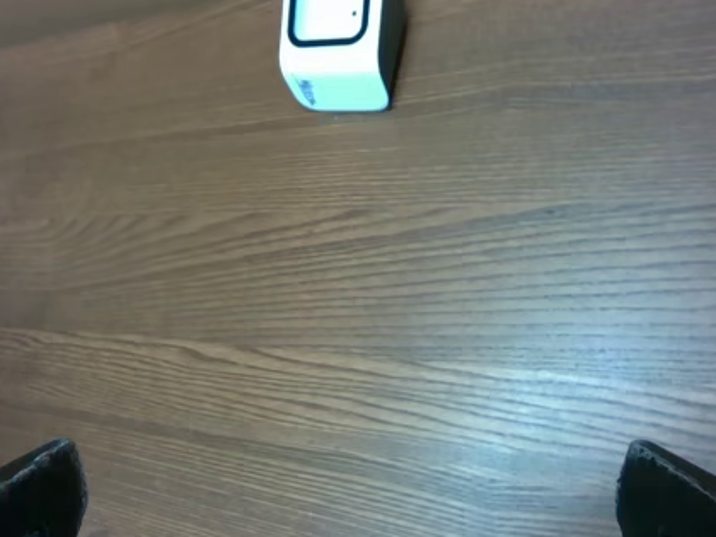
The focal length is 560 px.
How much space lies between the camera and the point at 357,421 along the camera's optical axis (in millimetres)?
410

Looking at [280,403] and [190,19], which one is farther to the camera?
[190,19]

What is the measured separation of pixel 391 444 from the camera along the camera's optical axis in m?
0.396

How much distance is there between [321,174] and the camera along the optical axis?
48.5 cm

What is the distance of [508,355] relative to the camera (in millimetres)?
384

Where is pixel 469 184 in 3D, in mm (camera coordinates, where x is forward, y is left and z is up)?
(430, -86, 65)

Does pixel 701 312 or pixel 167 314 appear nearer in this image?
pixel 701 312

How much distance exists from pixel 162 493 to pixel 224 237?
223mm

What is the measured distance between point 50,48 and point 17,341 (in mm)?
385

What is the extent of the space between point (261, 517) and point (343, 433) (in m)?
0.090

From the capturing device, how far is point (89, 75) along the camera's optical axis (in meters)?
0.650

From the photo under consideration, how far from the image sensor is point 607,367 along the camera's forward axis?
359mm

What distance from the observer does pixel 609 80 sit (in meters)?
0.413

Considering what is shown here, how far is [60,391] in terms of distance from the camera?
1.723 ft

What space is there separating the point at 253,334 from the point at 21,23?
577mm

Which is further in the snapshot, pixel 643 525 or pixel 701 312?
pixel 701 312

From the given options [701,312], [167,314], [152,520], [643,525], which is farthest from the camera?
[167,314]

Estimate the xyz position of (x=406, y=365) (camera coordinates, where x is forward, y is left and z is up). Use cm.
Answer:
(40.8, -3.6, -7.1)

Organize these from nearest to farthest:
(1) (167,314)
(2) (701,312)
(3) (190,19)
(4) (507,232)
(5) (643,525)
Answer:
(5) (643,525) < (2) (701,312) < (4) (507,232) < (1) (167,314) < (3) (190,19)

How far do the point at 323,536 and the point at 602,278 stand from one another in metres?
0.266

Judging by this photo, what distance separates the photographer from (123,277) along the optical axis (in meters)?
0.536

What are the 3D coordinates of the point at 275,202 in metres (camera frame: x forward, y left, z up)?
(0.494, 0.074, 0.059)

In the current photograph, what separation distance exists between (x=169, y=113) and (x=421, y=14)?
0.277 m
